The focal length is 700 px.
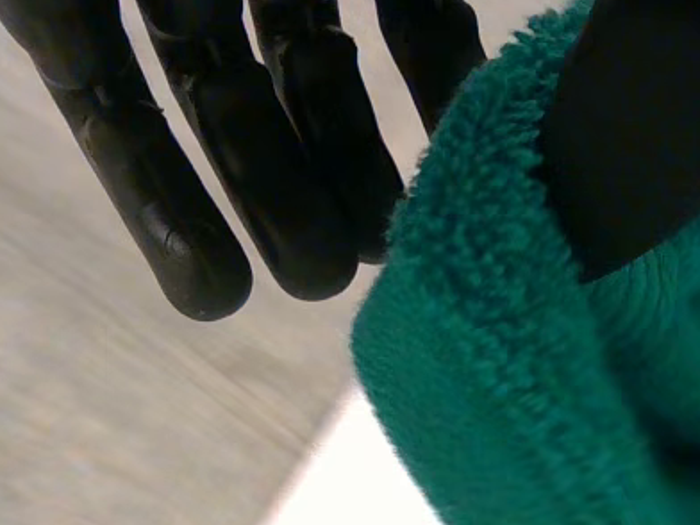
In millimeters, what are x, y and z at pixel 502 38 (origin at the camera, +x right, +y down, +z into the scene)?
(188, -274, 864)

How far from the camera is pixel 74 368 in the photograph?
23.82 inches

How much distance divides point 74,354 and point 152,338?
6.6 cm

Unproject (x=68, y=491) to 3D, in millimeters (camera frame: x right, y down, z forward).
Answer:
(-233, 192, 586)

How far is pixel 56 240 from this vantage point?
0.618 metres

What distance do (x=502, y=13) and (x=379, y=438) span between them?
0.566m

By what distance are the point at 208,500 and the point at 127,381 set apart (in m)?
0.130

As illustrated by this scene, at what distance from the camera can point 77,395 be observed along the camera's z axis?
0.602 metres

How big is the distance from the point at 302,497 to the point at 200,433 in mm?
109

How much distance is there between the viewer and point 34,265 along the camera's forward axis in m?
0.607

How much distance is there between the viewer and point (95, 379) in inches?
24.01

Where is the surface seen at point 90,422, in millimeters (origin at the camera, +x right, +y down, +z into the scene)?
(-220, 137, 602)

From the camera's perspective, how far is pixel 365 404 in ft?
2.146

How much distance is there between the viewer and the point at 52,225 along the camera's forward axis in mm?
619

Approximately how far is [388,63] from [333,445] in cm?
41.8

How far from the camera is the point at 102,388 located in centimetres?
61.1

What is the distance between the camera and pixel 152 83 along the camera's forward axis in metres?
0.677
